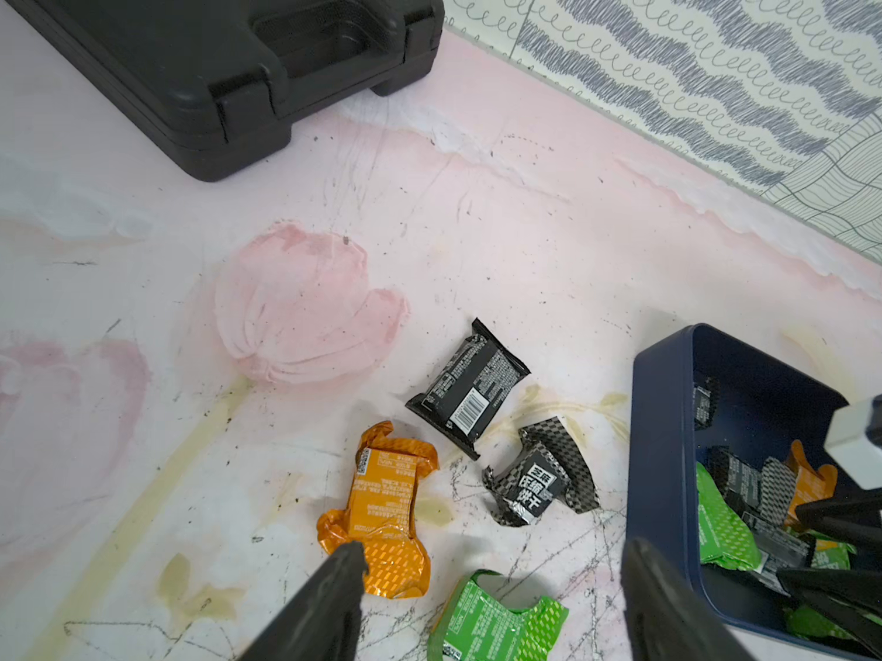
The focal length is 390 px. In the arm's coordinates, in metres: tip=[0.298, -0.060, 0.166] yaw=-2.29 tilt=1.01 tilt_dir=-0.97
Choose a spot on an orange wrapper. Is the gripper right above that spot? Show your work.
Orange wrapper: at (374, 522)
Spot straight below the gripper: (398, 566)
Error right in the picture ≈ -0.015 m
Error up in the picture ≈ 0.019 m
Picture right, in the arm's axes = (cos(yaw), sin(yaw)) = (cos(-2.29), sin(-2.29)) = (-0.659, -0.752)
Picture up, in the arm's axes = (-sin(yaw), cos(yaw)) = (0.752, -0.659)
Move = error right * picture right + error up * picture up = -0.015 * (-0.659, -0.752) + 0.019 * (0.752, -0.659) = (0.024, -0.001) m
Goal = tip + move = (0.298, -0.060) + (0.024, -0.001) = (0.322, -0.061) m
Distance to move = sqrt(0.024^2 + (-0.001)^2) = 0.024 m
Lined up (within 0.02 m)? 0.024 >= 0.02, so no
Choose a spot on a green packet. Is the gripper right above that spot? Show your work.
Green packet: at (499, 641)
Spot straight below the gripper: (398, 566)
Error right in the picture ≈ 0.055 m
Error up in the picture ≈ -0.033 m
Picture right, in the arm's axes = (cos(yaw), sin(yaw)) = (cos(-2.29), sin(-2.29)) = (-0.659, -0.752)
Picture up, in the arm's axes = (-sin(yaw), cos(yaw)) = (0.752, -0.659)
Move = error right * picture right + error up * picture up = 0.055 * (-0.659, -0.752) + (-0.033) * (0.752, -0.659) = (-0.061, -0.020) m
Goal = tip + move = (0.298, -0.060) + (-0.061, -0.020) = (0.237, -0.080) m
Distance to move = sqrt((-0.061)^2 + (-0.020)^2) = 0.064 m
Lined up (within 0.02 m)? 0.064 >= 0.02, so no
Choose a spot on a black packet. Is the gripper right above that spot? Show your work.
Black packet: at (460, 402)
Spot straight below the gripper: (398, 566)
Error right in the picture ≈ 0.029 m
Error up in the picture ≈ 0.085 m
Picture right, in the arm's axes = (cos(yaw), sin(yaw)) = (cos(-2.29), sin(-2.29)) = (-0.659, -0.752)
Picture up, in the arm's axes = (-sin(yaw), cos(yaw)) = (0.752, -0.659)
Move = error right * picture right + error up * picture up = 0.029 * (-0.659, -0.752) + 0.085 * (0.752, -0.659) = (0.045, -0.078) m
Goal = tip + move = (0.298, -0.060) + (0.045, -0.078) = (0.343, -0.138) m
Distance to move = sqrt(0.045^2 + (-0.078)^2) = 0.090 m
Lined up (within 0.02 m)? 0.090 >= 0.02, so no
